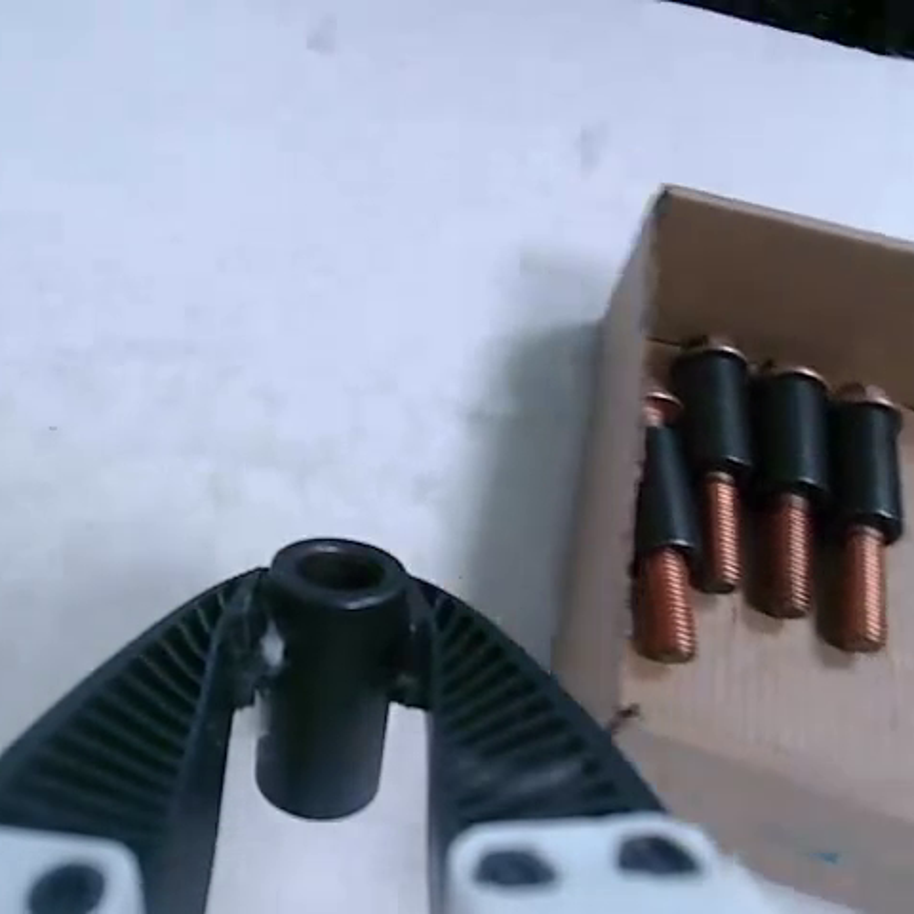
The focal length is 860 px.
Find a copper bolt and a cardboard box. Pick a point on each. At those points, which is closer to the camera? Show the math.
Copper bolt: pixel (791, 524), depth ~ 21.5 cm
Cardboard box: pixel (804, 751), depth ~ 19.4 cm
Depths: 19.4 < 21.5
Closer: cardboard box
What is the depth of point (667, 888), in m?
0.073
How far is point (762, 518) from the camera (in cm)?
22.1
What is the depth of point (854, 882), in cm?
16.5
